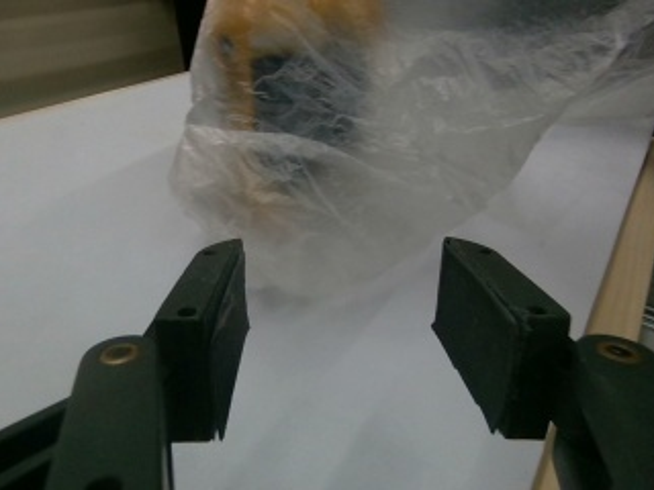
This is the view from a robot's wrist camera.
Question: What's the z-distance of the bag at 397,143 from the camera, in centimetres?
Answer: ~20.7 centimetres

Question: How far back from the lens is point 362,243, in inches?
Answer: ~8.3 inches

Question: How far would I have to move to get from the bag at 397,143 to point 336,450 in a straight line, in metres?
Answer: ~0.134 metres

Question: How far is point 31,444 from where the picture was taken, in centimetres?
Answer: ~6.0 centimetres

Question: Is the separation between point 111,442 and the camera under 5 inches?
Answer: yes

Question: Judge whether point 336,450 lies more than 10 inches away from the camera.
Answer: no

